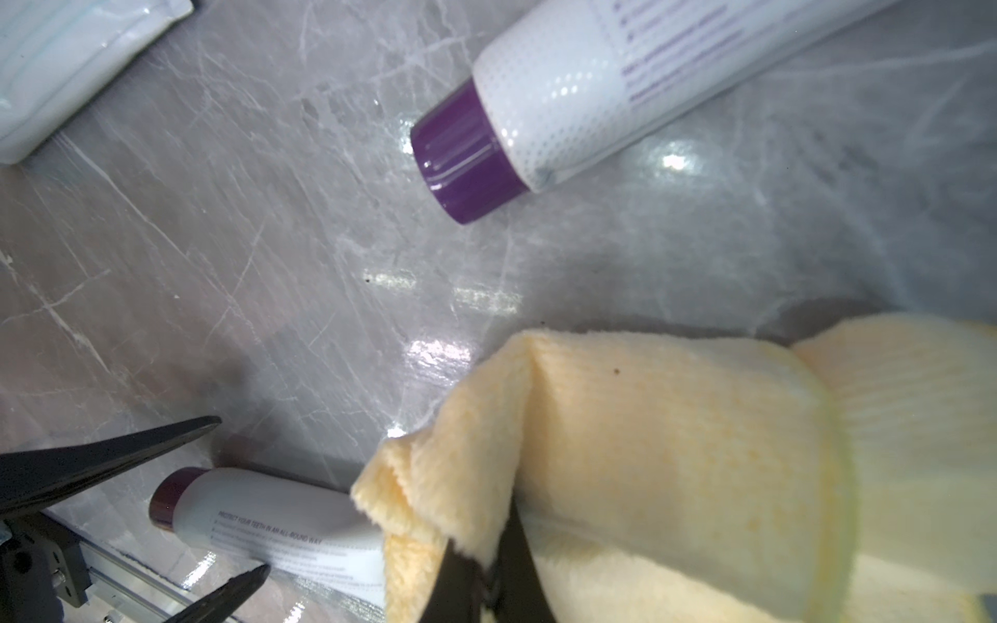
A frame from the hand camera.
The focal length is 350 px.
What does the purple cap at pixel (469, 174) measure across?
1.8 cm
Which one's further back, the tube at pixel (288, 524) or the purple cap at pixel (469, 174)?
The tube
